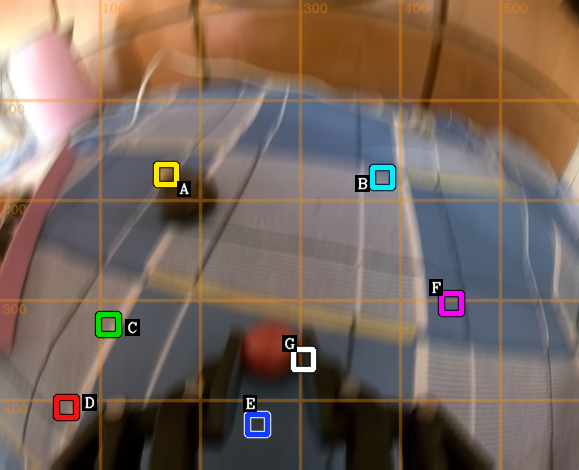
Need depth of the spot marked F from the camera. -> 5.4 inches
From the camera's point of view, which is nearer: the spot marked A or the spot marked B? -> the spot marked A
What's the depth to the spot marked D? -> 3.1 inches
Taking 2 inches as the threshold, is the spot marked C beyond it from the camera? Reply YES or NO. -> YES
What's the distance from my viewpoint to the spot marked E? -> 3.6 inches
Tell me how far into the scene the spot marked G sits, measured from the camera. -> 3.9 inches
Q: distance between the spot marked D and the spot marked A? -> 7.0 inches
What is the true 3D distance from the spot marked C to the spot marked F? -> 8.3 inches
